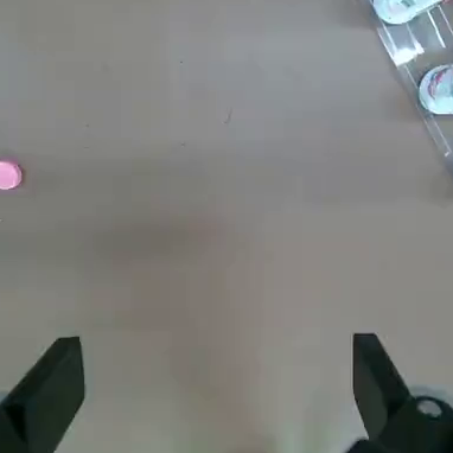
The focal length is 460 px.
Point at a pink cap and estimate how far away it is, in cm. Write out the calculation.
Pixel: (4, 174)
Endpoints: (5, 160), (5, 190)
Size in pixels = 190 - 160 = 30 px
Real size ~ 4.0 cm
Distance = focal length * real size / size in pixels = 460 * 4.0 / 30 = 61.3 cm
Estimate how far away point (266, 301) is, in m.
0.678
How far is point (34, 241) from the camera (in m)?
0.646
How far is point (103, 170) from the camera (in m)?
0.634
